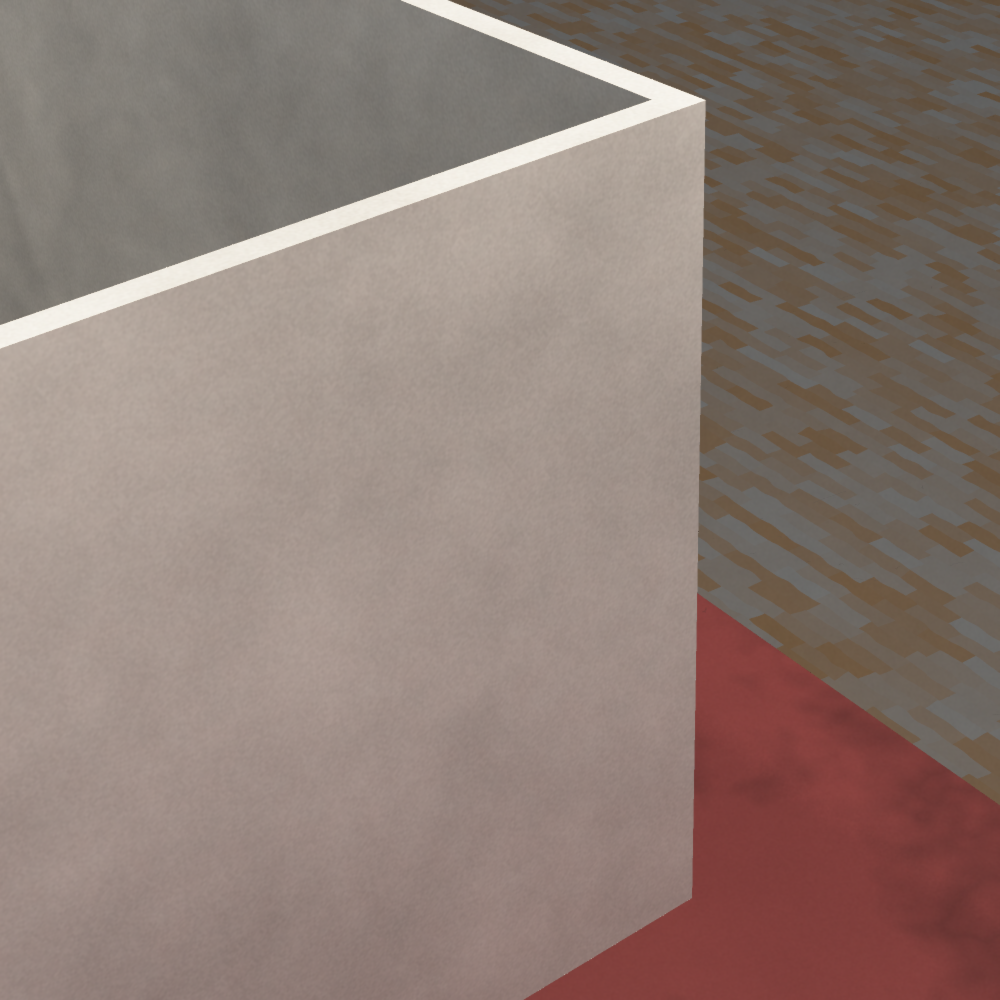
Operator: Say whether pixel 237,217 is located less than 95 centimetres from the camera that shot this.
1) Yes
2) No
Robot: 1) Yes
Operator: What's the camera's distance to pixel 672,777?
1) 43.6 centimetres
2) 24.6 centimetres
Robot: 1) 43.6 centimetres
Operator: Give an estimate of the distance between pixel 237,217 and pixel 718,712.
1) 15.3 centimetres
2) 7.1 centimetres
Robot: 1) 15.3 centimetres
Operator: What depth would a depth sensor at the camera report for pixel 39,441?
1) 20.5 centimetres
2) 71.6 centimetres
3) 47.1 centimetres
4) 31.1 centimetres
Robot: 4) 31.1 centimetres
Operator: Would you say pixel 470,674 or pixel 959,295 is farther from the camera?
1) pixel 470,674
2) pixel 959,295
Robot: 2) pixel 959,295
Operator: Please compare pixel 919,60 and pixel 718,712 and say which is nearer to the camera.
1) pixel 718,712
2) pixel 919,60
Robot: 1) pixel 718,712
